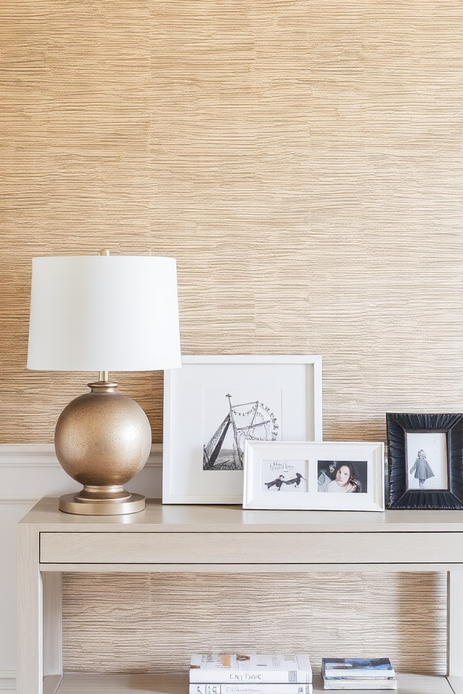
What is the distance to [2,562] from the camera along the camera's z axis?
8.84 ft

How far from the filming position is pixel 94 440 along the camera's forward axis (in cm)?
232

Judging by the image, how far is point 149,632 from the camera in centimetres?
268

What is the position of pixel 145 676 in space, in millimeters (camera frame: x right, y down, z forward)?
(-232, 888, 2623)

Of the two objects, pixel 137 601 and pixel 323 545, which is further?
pixel 137 601

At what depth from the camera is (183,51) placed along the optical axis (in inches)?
102

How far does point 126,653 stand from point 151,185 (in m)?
1.30

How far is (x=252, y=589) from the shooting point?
267cm

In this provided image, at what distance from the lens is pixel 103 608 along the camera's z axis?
2.68 metres

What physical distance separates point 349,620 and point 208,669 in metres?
0.46

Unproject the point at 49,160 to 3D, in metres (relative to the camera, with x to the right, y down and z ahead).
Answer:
(-0.51, -0.52, 2.63)

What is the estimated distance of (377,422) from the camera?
2.66 m

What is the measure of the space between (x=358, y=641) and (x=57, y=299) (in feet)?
4.18

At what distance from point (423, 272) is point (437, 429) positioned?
0.44 meters

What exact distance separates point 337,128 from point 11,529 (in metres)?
1.44

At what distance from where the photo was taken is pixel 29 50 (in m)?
2.61

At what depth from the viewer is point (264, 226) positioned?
2.63 metres

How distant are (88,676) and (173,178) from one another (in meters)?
1.38

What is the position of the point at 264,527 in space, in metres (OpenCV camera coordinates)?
(0.08, 0.42, 2.27)
